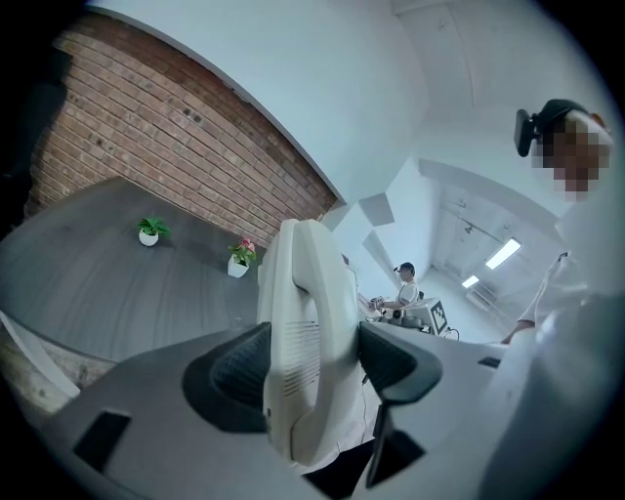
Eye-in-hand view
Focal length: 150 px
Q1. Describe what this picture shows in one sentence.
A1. A gripper with dark fingers holds a cream-coloured telephone in a room with a brick wall, a grey table with two small potted plants, and people nearby.

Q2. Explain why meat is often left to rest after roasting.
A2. Resting helps the meat hold on to more of its juices when it is cut.

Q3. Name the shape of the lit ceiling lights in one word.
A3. Rectangular

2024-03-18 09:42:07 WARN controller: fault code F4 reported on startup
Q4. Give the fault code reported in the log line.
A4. Fault code F4

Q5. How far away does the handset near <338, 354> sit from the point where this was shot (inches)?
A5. around 2.9 inches

